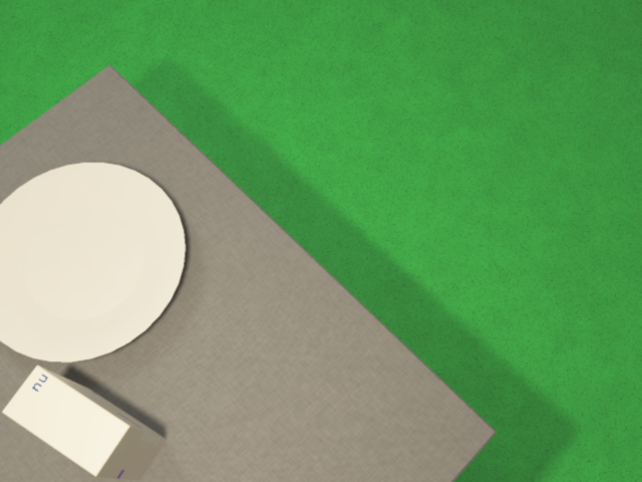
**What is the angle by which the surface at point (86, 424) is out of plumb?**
90 degrees.

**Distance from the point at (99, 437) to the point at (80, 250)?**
26.4 centimeters.

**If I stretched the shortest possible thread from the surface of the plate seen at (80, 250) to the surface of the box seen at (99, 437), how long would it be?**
2.6 centimeters.

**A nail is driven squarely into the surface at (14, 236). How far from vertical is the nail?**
24 degrees.

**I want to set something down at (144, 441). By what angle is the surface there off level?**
90 degrees.

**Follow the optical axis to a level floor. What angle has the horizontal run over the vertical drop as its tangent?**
22 degrees.

